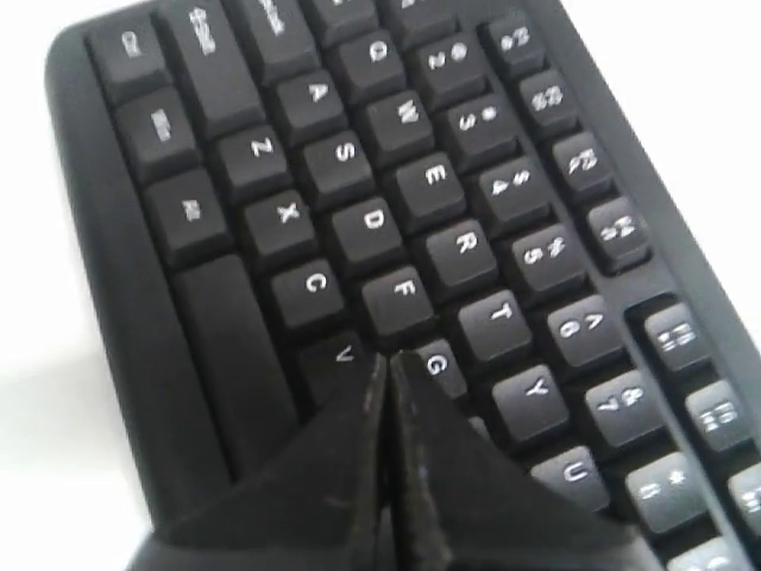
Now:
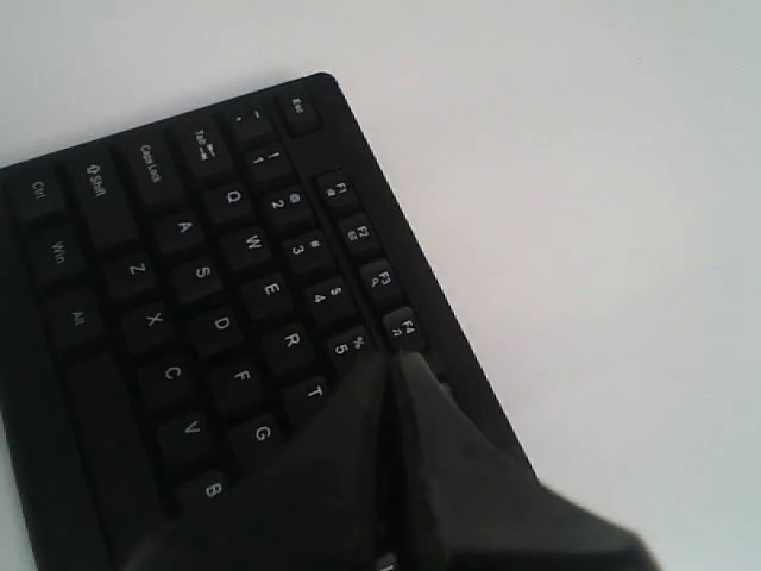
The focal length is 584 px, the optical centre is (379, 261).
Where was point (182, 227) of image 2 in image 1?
[315, 93]
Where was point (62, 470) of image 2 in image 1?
[183, 401]
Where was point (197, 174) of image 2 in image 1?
[331, 22]
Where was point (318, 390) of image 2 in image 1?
[504, 310]
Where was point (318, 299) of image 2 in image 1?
[497, 188]
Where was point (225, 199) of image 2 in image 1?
[367, 55]
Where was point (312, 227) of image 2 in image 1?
[484, 91]
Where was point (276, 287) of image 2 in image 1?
[441, 172]
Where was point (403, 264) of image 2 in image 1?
[611, 141]
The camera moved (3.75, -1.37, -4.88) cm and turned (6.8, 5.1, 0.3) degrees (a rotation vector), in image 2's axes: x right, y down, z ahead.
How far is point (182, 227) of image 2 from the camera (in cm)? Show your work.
Same point in image 1: (315, 93)
Lens distortion: small
With the camera's turn undone = (315, 93) rotated by (-6.8, -5.1, -0.3) degrees = (263, 165)
Disparity in x = 263 - 182 = 81 px
Pixels from centre = 263 - 379 = -116 px
Depth = (focal length × move right - pixels from centre × move ahead) / disparity = (584 × 3.75 - (-116) × (-4.88)) / 81 = (2190 - 566.08) / 81 = 1623.92 / 81 = 20.0 cm
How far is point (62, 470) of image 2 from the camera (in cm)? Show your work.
Same point in image 1: (183, 401)
Lens distortion: small
With the camera's turn undone = (183, 401) rotated by (-6.8, -5.1, -0.3) degrees = (115, 485)
Disparity in x = 115 - 62 = 53 px
Pixels from centre = 115 - 379 = -264 px
Depth = (focal length × move right - pixels from centre × move ahead) / disparity = (584 × 3.75 - (-264) × (-4.88)) / 53 = (2190 - 1288.32) / 53 = 901.68 / 53 = 17.0 cm
